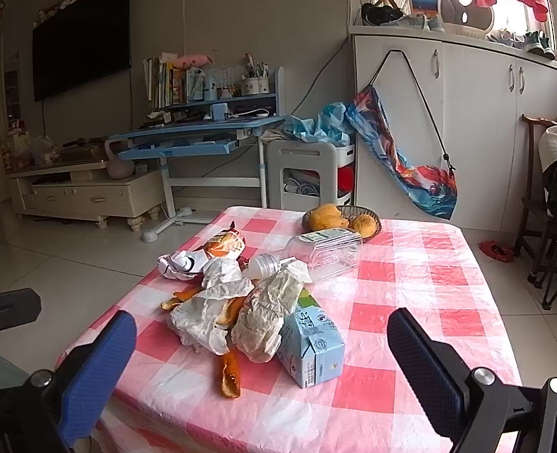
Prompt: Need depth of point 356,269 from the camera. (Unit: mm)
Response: 440 millimeters

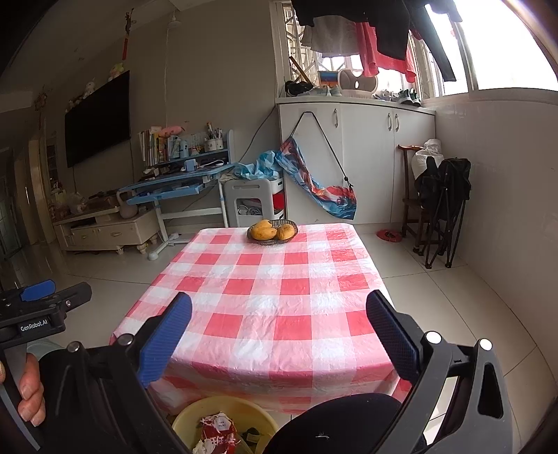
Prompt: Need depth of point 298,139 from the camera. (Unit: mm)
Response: 1273 millimeters

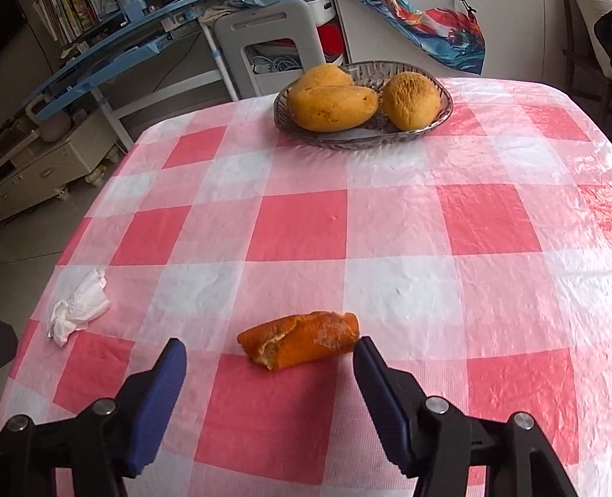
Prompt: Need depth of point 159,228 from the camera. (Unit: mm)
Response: 210 millimeters

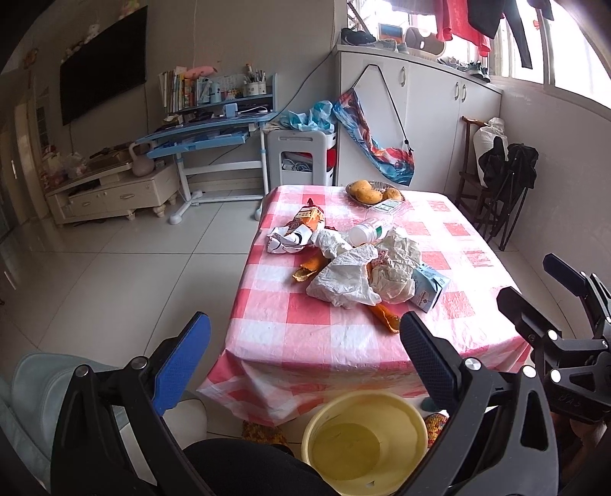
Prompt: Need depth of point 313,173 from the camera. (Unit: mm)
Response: 1307 millimeters

